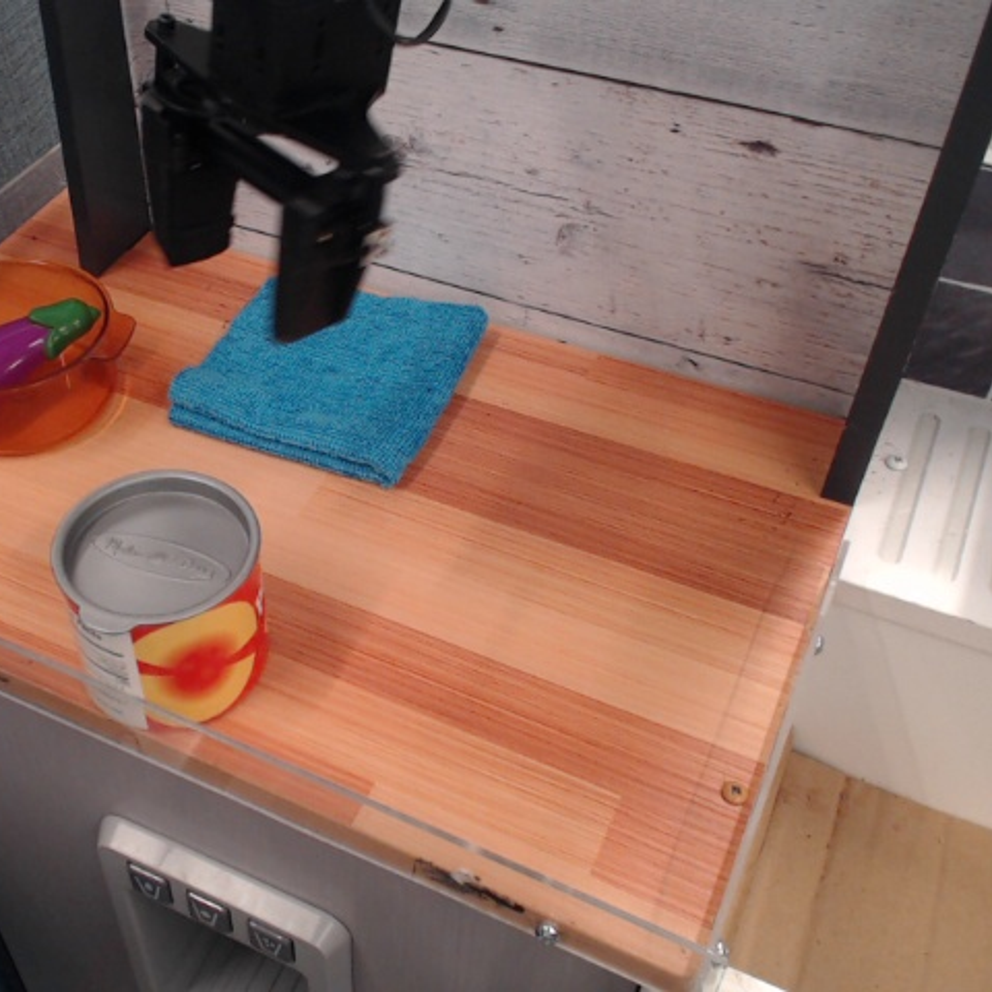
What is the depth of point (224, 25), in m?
0.337
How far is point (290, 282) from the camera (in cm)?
35.5
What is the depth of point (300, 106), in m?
0.345
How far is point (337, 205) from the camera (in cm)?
33.8
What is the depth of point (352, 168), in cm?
32.8
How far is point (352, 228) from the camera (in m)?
0.340
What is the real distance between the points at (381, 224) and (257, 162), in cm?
4.5
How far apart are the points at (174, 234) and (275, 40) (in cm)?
8.9
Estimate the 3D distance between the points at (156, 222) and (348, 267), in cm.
6.9
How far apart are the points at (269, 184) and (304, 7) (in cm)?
5.3
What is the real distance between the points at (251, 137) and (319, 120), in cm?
3.3
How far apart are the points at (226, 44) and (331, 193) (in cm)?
4.9
